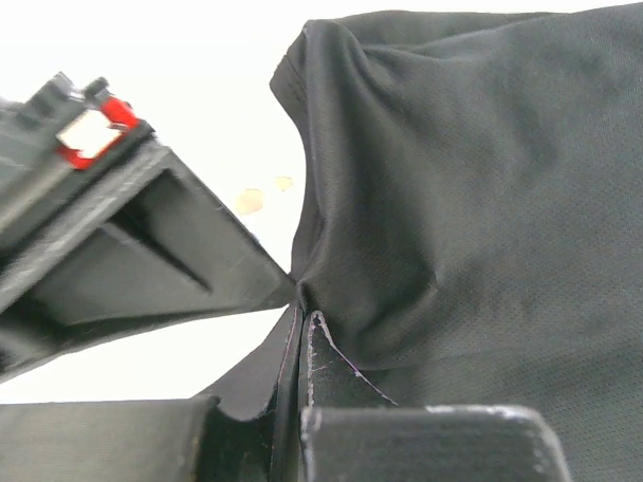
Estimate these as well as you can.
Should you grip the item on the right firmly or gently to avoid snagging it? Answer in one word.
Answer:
Gently
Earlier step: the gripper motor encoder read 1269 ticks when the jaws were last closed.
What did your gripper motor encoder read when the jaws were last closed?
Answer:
It read 1269 ticks.
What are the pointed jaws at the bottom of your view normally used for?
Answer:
They are used for gripping and picking up objects.
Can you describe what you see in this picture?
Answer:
Dark gripper fingers are at a fold of black fabric lying on a white surface, with another dark plastic part with a red and white detail at the left.
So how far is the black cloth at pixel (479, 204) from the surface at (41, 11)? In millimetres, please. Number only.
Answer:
278
